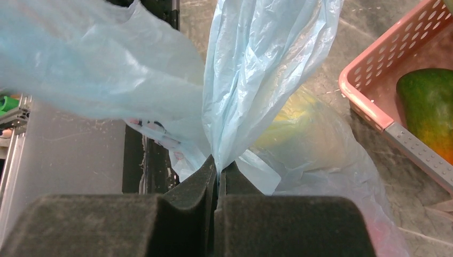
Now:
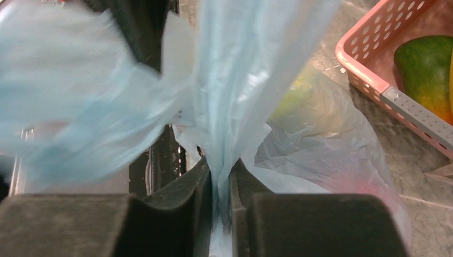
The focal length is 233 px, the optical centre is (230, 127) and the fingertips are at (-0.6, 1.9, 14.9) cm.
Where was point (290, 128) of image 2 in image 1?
[290, 163]
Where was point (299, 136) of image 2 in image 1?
[300, 171]
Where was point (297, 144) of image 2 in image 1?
[298, 179]
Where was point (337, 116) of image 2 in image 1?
[339, 151]
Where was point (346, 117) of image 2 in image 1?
[347, 151]
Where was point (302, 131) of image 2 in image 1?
[302, 167]
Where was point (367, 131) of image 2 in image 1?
[368, 165]
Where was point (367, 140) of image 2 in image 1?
[369, 175]
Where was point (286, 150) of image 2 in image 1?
[286, 185]
